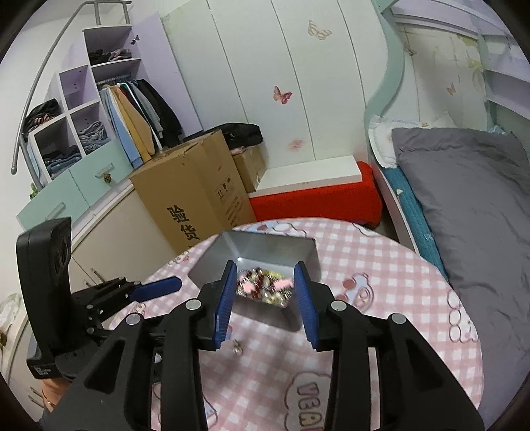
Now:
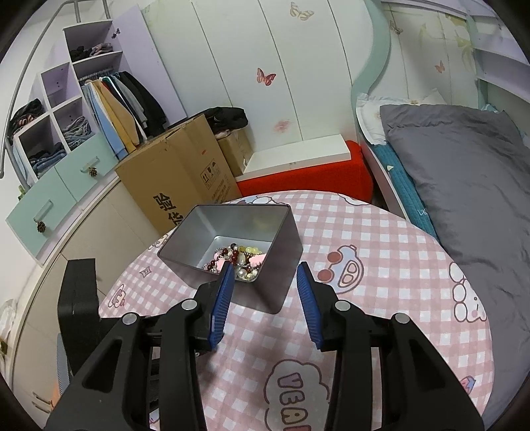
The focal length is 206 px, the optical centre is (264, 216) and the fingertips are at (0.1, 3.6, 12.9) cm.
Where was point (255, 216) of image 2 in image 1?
[279, 243]
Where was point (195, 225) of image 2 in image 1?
[221, 248]
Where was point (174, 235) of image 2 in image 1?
[203, 257]
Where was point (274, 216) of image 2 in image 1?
[296, 245]
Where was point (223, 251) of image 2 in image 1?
[248, 273]
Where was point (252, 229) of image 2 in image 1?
[275, 254]
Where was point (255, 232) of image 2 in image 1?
[278, 257]
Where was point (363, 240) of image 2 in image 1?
[375, 269]
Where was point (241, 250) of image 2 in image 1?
[265, 274]
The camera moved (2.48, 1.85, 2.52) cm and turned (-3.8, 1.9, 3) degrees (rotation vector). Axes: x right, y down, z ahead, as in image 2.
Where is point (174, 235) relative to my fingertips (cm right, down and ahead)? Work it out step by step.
Match in image 1: (203, 257)
Lens distortion: too large to triangulate
Estimated depth ≈ 24.1 cm
Right of the camera ≈ -11.3 cm
Down from the camera ≈ 2.4 cm
Offset = (right, down, depth) - fingertips = (-11.3, 2.4, 24.1) - (0.1, 3.6, 12.9) = (-11.4, -1.2, 11.2) cm
Is that point where the fingertips would close? no
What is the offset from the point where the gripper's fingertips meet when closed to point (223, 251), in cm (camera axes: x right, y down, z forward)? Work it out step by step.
Match in image 1: (248, 273)
Lens distortion: small
Corrected for the turn = (248, 273) rotated by (3.8, -1.9, -3) degrees = (244, 260)
Shift in x = 244 - 223 = 21 px
Pixels from centre = 244 - 264 = -20 px
Depth = (focal length * move right - pixels from centre * move ahead) / shift = (206 * 2.48 - (-20) * 2.52) / 21 = (510.88 - (-50.4)) / 21 = 561.28 / 21 = 26.7 cm
Right of the camera = (x - centre x) * depth / focal length = (223 - 264) * 26.7 / 206 = -5.3 cm
Down from the camera = (y - centre y) * depth / focal length = (251 - 216) * 26.7 / 206 = 4.5 cm
Offset = (right, down, depth) - fingertips = (-5.3, 4.5, 26.7) - (0.1, 3.6, 12.9) = (-5.4, 0.9, 13.8) cm
Is that point where the fingertips would close? no
